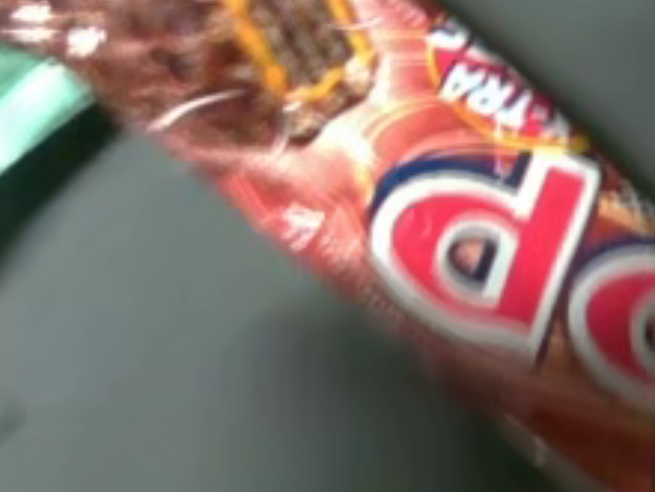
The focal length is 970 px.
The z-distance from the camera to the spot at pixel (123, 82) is 5.5 inches.
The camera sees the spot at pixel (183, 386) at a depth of 6.4 inches.
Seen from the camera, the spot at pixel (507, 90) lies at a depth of 5.8 inches.
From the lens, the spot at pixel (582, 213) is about 5.8 inches away.
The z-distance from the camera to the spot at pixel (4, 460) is 6.5 inches.
